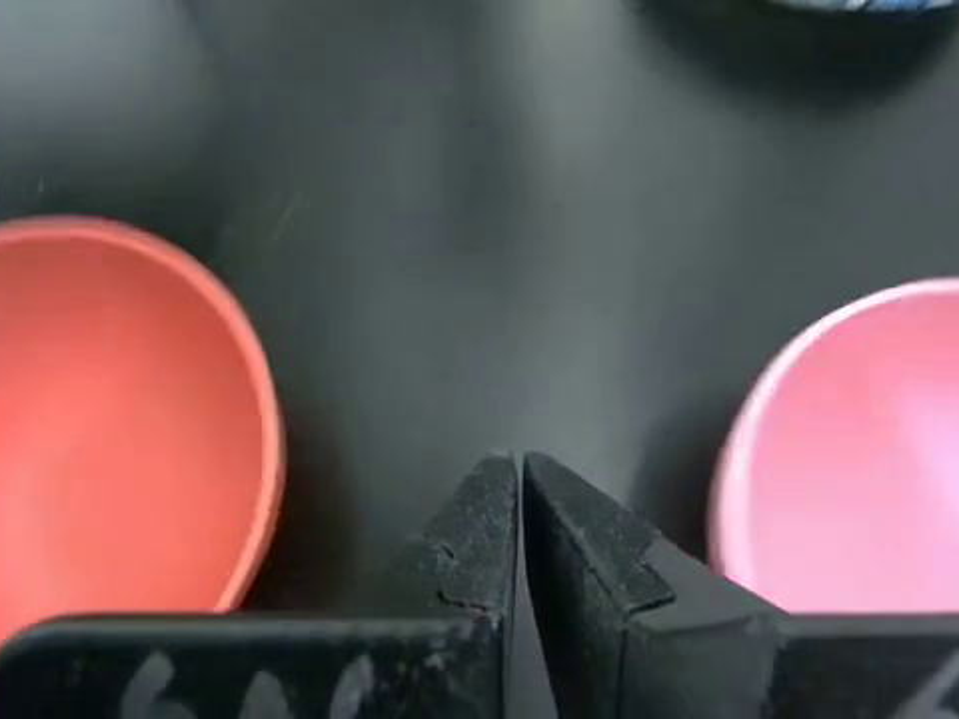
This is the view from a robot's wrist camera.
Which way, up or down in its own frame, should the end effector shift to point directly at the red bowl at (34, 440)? down
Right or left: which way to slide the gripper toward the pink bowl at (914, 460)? right
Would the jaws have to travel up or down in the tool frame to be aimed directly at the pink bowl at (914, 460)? down
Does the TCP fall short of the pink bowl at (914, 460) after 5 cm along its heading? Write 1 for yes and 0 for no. 1
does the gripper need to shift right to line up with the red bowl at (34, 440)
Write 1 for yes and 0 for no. 0
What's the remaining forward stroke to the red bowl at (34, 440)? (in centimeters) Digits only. 10.9
